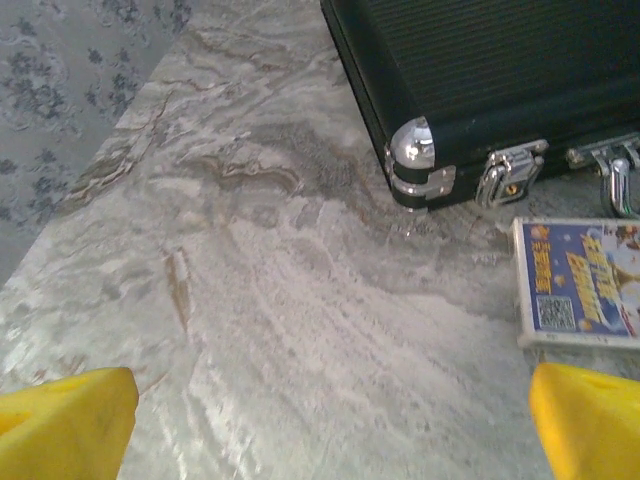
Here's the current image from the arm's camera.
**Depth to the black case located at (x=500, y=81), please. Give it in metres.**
0.170 metres, roughly.

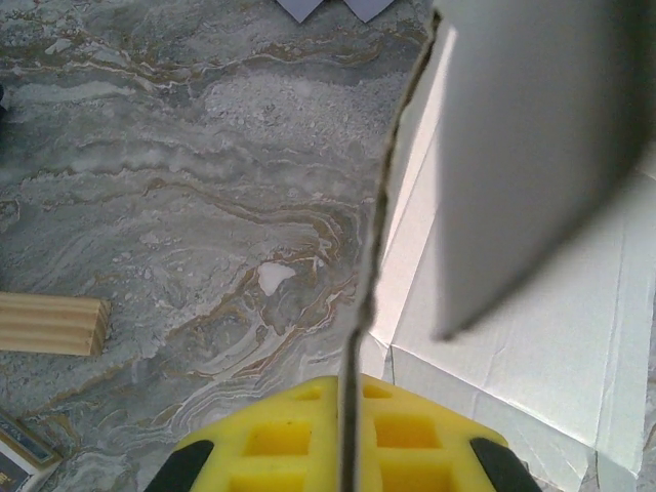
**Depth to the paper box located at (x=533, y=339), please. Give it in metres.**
0.243 metres, roughly.

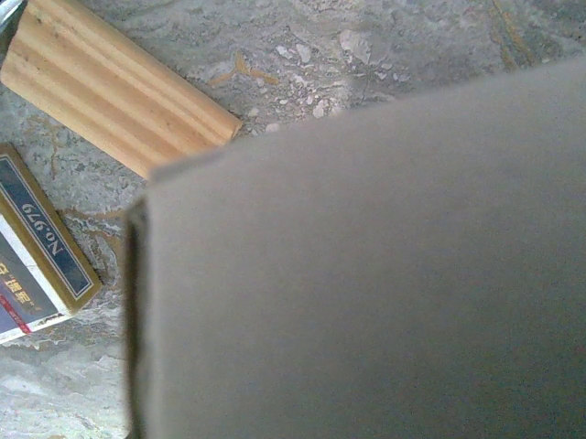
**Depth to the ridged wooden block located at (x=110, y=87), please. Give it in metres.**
0.097 metres, roughly.

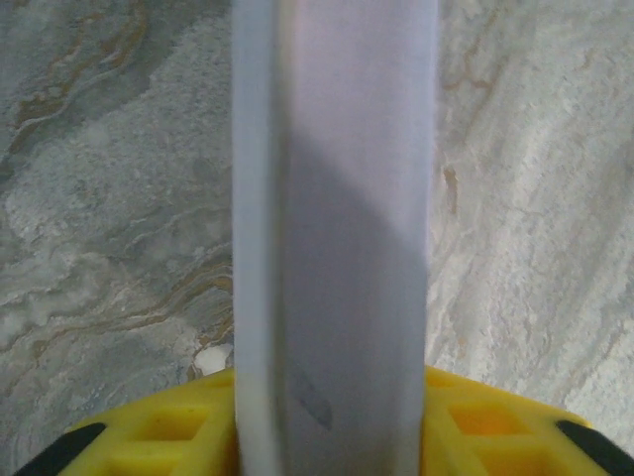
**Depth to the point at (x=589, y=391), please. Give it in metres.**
0.202 metres, roughly.

